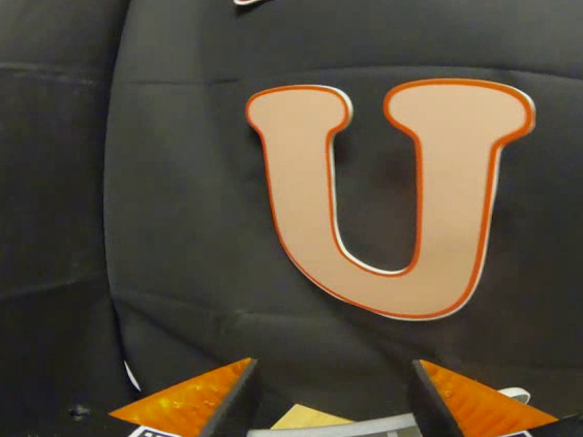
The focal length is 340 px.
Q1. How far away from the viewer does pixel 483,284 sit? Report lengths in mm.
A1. 317 millimeters

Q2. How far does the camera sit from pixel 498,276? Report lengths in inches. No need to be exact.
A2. 12 inches

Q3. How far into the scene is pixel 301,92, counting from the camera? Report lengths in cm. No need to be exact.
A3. 34 centimeters

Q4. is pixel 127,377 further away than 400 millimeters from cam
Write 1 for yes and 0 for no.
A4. 1

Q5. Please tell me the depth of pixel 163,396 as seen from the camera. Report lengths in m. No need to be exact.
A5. 0.11 meters

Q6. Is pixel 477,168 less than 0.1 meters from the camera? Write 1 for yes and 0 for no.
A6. 0

